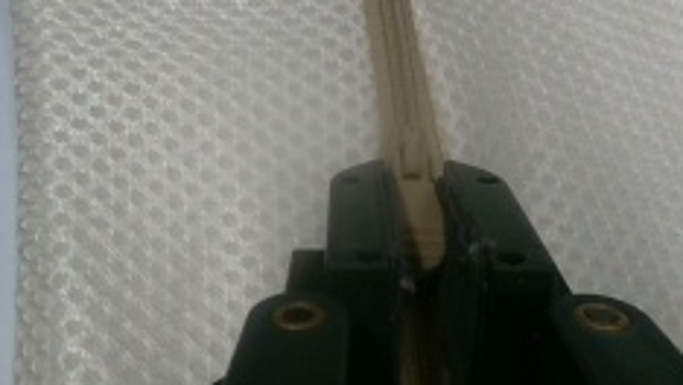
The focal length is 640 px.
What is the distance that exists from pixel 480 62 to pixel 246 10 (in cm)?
5.0

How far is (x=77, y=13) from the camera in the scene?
0.434 feet

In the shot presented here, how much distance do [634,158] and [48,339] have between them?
0.114 metres

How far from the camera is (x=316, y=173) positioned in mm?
105

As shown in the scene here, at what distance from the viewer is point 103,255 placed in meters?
0.115

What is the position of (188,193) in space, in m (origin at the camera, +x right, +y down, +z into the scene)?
(-0.028, 0.000, 0.118)

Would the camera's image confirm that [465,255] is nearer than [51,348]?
Yes

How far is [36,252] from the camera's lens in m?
0.117

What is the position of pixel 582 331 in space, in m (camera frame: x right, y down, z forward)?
(0.025, 0.015, 0.066)

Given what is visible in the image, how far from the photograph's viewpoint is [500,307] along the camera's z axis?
7.2 cm

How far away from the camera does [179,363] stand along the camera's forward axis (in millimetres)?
96

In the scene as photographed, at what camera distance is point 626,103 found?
0.130 meters

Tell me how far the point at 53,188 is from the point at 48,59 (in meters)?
0.028

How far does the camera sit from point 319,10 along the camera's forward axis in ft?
0.401

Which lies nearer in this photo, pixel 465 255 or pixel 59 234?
pixel 465 255

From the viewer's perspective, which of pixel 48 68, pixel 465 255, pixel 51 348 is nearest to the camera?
pixel 465 255

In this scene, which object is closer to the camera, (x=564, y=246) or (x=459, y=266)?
(x=459, y=266)

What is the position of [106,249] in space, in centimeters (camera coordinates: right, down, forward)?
(-4.2, 1.0, 11.5)

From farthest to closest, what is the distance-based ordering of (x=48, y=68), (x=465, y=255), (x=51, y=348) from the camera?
(x=48, y=68)
(x=51, y=348)
(x=465, y=255)

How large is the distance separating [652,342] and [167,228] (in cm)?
8.3

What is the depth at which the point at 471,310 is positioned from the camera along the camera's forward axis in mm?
76
